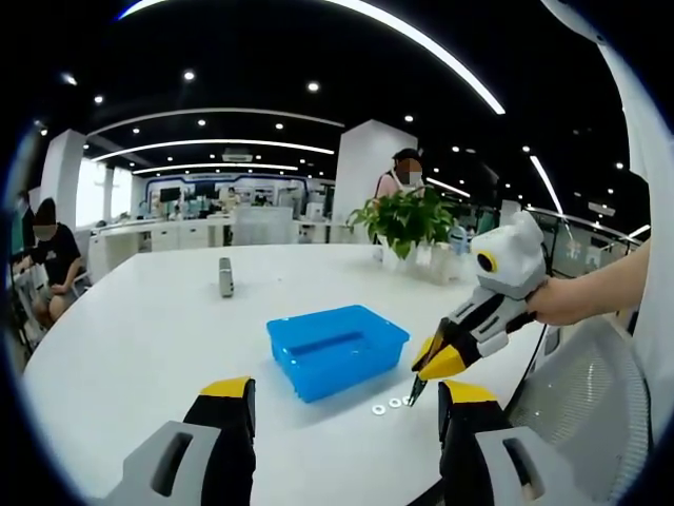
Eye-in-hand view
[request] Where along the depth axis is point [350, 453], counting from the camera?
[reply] 6.4 in
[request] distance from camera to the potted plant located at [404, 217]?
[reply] 27.5 in
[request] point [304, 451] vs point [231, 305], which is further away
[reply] Point [231, 305]
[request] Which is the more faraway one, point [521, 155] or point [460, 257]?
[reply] Point [521, 155]
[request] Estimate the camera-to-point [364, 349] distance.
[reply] 13.4 in
